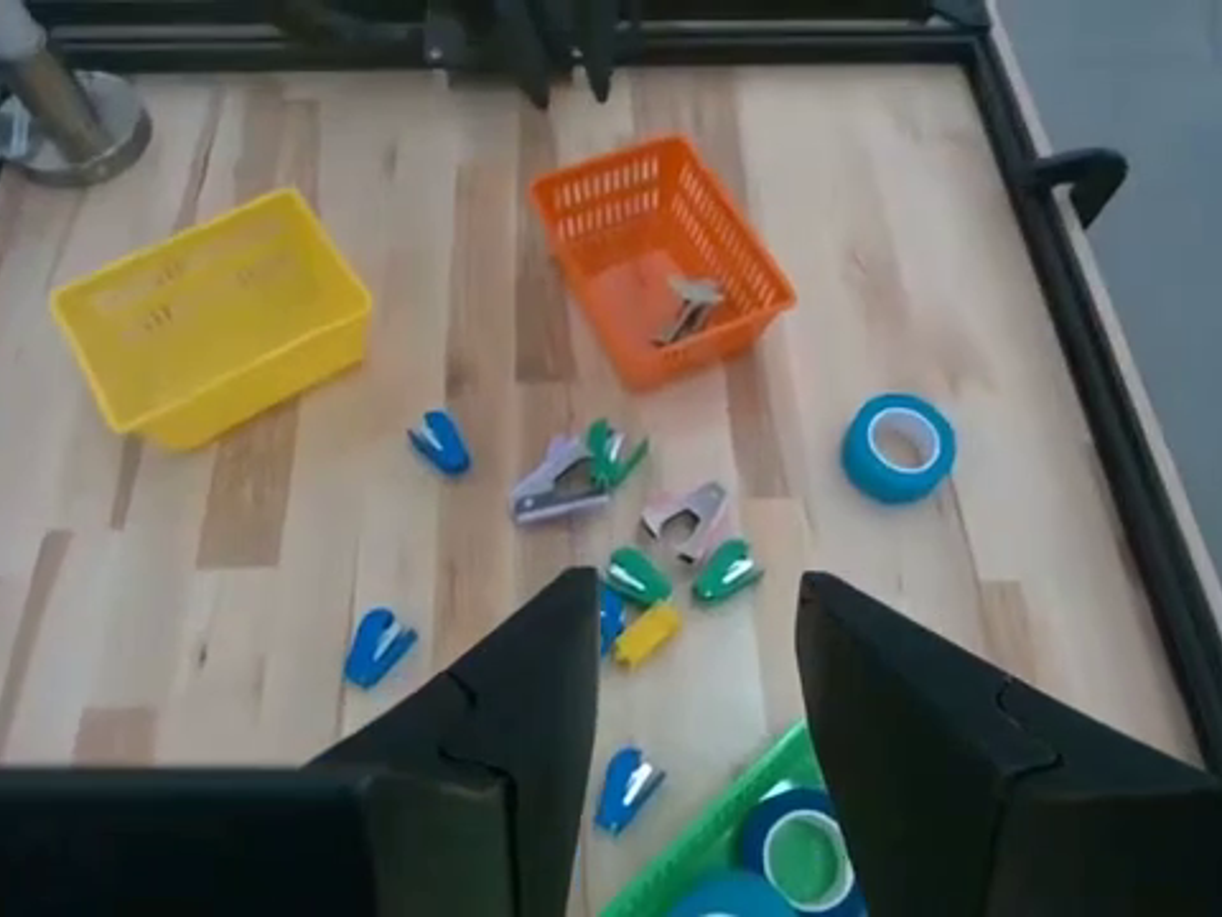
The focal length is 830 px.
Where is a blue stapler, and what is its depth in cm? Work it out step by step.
Position in the image: (380, 645)
Endpoints: (346, 678), (397, 620)
Size in the image = √((397 − 346)² + (678 − 620)²) = 77 px
Physical size ≈ 3.7 cm
Distance = focal length × physical size ÷ size in the image = 830 × 3.7 ÷ 77 = 39.9 cm
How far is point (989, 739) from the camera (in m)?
0.062
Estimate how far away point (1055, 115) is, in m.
1.906
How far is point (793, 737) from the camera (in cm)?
39.7
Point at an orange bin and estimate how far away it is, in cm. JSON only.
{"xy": [647, 225], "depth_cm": 57.4}
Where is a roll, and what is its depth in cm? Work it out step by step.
Position in the image: (894, 482)
Endpoints: (859, 487), (936, 410)
Size in the image = √((936 − 859)² + (487 − 410)²) = 109 px
Physical size ≈ 6.6 cm
Distance = focal length × physical size ÷ size in the image = 830 × 6.6 ÷ 109 = 50.3 cm
